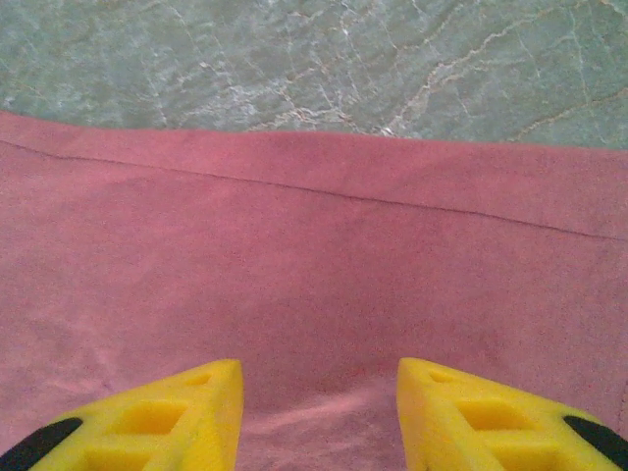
Need depth of the spot at pixel (519, 407) from the camera.
[1] 281 mm
[2] 67 mm
[3] 137 mm
[4] 576 mm
2
how far away is the spot at pixel (83, 456) from the spot at pixel (87, 197)
[1] 121 mm
[2] 264 mm
1
The spot at pixel (536, 31): less than 100 mm from camera?
[1] Yes
[2] No
2
Find the depth of the spot at pixel (500, 237).
[1] 131 mm
[2] 73 mm
1
Camera-to-spot at pixel (405, 109) range?
[1] 321 mm
[2] 488 mm
[3] 139 mm
[4] 211 mm
3
Guess how far the spot at pixel (87, 197) is from the lens.
[1] 71 mm
[2] 152 mm
2
